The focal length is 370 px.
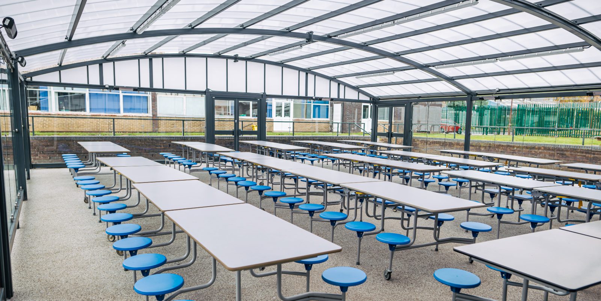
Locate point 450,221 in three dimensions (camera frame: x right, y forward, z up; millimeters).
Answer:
(2145, 5293, -1020)

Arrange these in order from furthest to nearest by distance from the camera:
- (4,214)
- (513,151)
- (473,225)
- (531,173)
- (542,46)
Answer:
(513,151) > (542,46) > (531,173) > (473,225) > (4,214)

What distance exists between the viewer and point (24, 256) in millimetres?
3635

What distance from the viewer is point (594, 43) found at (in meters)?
6.35

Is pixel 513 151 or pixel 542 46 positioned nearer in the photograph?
pixel 542 46

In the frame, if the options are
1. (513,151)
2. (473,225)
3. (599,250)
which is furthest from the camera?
(513,151)

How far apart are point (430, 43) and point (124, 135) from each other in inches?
343

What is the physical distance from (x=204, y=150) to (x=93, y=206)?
8.67ft

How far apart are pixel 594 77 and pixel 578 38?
70.5 inches

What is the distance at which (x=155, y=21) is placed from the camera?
7.02 metres

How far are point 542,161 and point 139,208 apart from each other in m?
7.26

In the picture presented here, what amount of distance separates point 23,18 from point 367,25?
19.3ft

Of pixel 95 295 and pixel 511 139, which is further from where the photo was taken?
pixel 511 139

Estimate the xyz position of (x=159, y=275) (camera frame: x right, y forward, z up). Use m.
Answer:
(-0.83, 2.17, -0.73)

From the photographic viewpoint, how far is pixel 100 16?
6.16 metres

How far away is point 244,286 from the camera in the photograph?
119 inches

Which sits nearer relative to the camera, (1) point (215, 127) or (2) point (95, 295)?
(2) point (95, 295)

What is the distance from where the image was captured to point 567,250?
2.06m

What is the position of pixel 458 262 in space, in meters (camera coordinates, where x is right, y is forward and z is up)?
(1.58, 3.69, -1.11)

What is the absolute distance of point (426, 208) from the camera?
2.89 m

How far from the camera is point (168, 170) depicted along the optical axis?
4.88 metres

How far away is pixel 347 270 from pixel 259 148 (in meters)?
10.1

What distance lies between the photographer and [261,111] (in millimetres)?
12227
